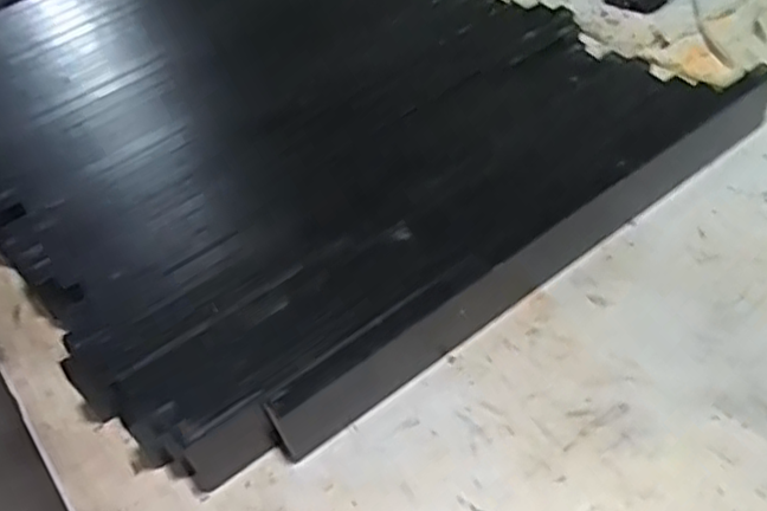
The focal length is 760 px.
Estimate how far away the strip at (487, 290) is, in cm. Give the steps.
Edge pixels: (278, 438), (766, 72)
Physical size ≈ 37.0 cm
Size in the image = sqrt((766 - 278)^2 + (438 - 72)^2) = 610 px
Depth = focal length * physical size / size in the image = 760 * 37.0 / 610 = 46.1 cm
